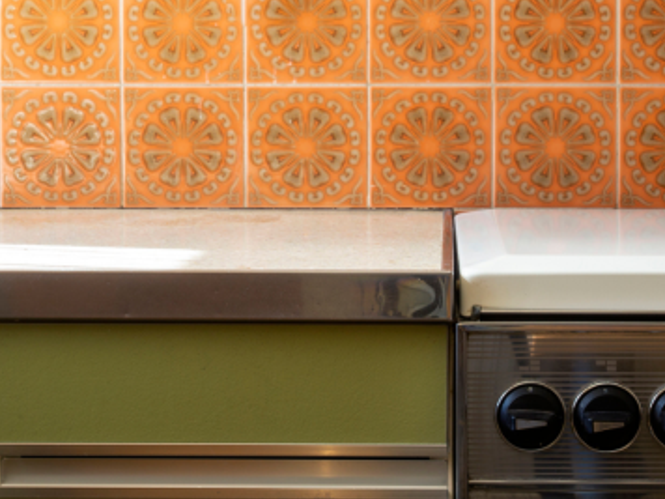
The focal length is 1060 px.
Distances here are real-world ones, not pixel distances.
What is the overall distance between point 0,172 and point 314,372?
2.48ft

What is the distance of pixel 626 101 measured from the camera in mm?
1399

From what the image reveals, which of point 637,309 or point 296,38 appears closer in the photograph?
point 637,309

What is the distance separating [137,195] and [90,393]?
584 millimetres

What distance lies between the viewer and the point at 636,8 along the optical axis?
138 cm

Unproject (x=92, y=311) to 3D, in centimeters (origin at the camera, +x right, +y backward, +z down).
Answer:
(-20, -91, 5)

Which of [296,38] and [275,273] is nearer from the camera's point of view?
[275,273]

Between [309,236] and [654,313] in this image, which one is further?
[309,236]

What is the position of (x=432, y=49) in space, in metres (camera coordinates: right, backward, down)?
(0.13, -1.42, -0.27)

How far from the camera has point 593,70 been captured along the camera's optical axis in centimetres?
140

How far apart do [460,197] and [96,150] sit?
0.50m

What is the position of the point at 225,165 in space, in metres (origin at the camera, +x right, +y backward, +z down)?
(-0.14, -1.46, -0.11)

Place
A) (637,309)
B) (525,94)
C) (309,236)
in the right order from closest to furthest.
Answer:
(637,309)
(309,236)
(525,94)

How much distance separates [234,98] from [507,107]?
370 millimetres

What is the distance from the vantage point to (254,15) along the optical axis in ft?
4.71

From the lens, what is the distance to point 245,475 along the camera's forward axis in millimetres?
930

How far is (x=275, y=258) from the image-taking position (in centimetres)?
96

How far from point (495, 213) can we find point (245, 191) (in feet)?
1.16

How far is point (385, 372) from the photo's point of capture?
0.91 metres

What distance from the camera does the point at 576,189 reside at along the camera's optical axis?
4.66ft

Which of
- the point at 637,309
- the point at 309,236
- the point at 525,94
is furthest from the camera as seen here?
the point at 525,94

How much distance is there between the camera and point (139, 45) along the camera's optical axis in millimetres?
1458

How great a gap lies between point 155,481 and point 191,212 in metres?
0.56
